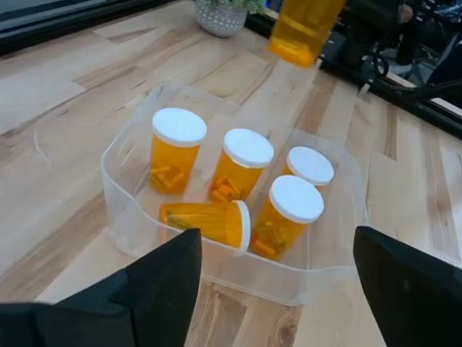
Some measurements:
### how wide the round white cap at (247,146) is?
roughly 0.044m

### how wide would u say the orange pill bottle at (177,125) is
0.039m, roughly.

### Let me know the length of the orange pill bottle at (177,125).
It measures roughly 0.076m.

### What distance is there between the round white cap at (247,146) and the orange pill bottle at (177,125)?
0.060m or so.

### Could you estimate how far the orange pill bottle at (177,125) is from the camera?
It's roughly 0.273m from the lens.

